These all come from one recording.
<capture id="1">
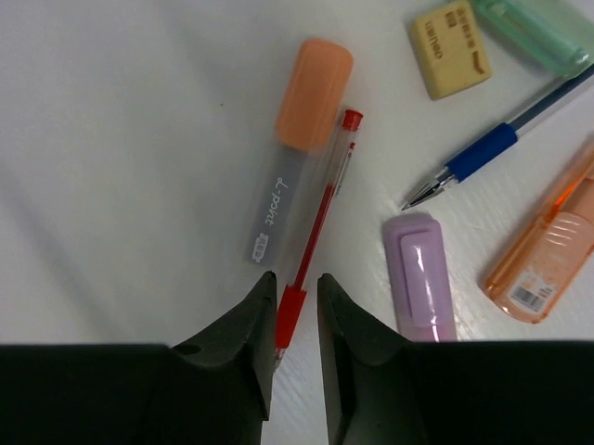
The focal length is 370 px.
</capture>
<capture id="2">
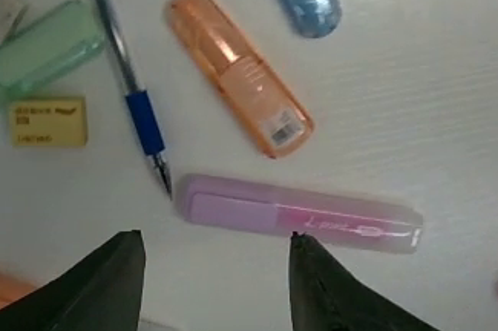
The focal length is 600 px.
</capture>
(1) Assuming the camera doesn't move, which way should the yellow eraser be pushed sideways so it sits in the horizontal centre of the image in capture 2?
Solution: Right
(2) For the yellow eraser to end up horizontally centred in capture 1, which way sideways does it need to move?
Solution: Left
